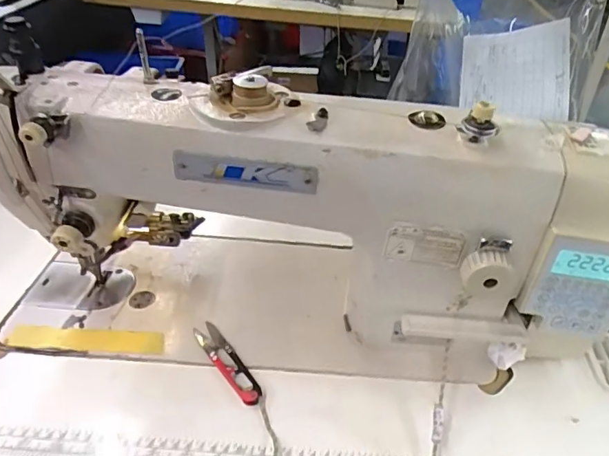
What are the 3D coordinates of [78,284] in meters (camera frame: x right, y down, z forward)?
(-0.234, 0.060, 0.531)

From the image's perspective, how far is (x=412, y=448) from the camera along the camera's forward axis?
14.88 inches

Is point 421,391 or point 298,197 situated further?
point 421,391

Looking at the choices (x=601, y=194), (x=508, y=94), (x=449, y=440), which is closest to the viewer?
(x=601, y=194)

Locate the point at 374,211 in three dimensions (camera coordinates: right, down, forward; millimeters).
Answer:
(55, -13, 364)

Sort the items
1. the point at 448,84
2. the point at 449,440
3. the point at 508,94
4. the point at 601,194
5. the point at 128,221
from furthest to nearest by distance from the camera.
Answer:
the point at 448,84, the point at 508,94, the point at 128,221, the point at 449,440, the point at 601,194

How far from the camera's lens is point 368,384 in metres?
0.431

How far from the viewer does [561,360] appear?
17.38 inches

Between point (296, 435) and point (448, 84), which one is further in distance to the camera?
point (448, 84)

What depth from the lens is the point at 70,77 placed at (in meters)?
0.400

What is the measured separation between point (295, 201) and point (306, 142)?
4.9 centimetres

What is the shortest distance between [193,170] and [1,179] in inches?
6.18

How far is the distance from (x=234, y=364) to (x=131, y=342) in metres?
0.102

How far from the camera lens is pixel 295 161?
0.353 m

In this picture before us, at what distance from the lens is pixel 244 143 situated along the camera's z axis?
356 millimetres

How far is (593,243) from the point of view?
337 millimetres

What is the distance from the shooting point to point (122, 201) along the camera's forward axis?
16.91 inches

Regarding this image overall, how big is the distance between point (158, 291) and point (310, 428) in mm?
227

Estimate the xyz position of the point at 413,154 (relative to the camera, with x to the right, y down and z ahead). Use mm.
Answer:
(80, -54, 343)

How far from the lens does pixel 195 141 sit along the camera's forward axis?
1.182 ft

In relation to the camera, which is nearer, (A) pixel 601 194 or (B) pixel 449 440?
(A) pixel 601 194

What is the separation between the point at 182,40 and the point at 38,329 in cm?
149.5

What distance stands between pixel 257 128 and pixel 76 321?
28.2cm
